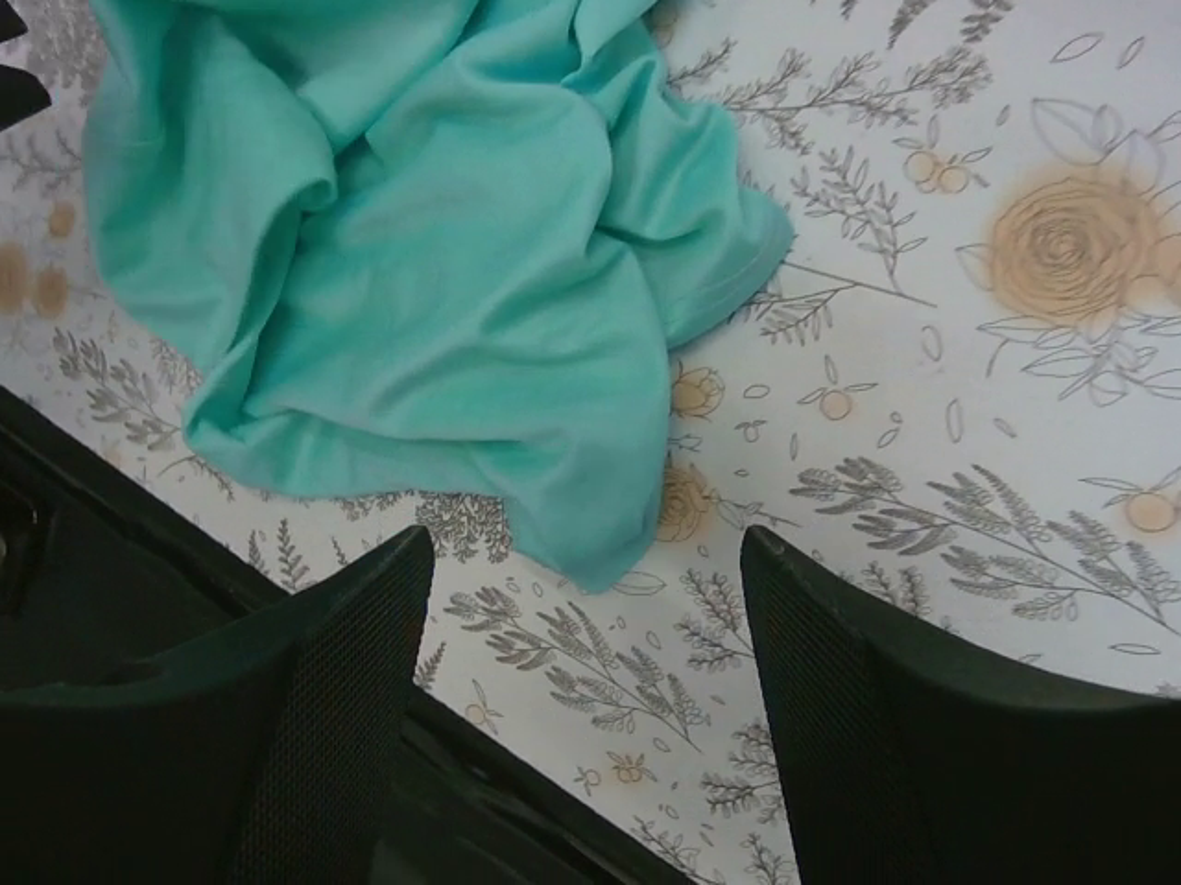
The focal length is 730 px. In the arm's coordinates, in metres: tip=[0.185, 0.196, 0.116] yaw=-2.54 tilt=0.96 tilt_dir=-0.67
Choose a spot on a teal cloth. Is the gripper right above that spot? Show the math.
Teal cloth: pixel (429, 231)
Spot straight below the gripper: (711, 514)
Offset right in the picture ~ -0.088 m
Offset up in the picture ~ 0.097 m
Picture right, in the arm's axes = (cos(yaw), sin(yaw)) = (cos(-2.54), sin(-2.54)) = (-0.824, -0.566)
Picture up, in the arm's axes = (-sin(yaw), cos(yaw)) = (0.566, -0.824)
Move = offset right * picture right + offset up * picture up = -0.088 * (-0.824, -0.566) + 0.097 * (0.566, -0.824) = (0.127, -0.030) m
Target = tip + move = (0.185, 0.196) + (0.127, -0.030) = (0.312, 0.166) m
Length of the move = sqrt(0.127**2 + (-0.030)**2) = 0.130 m
Lined up (within 0.02 m)? 0.130 >= 0.02, so no
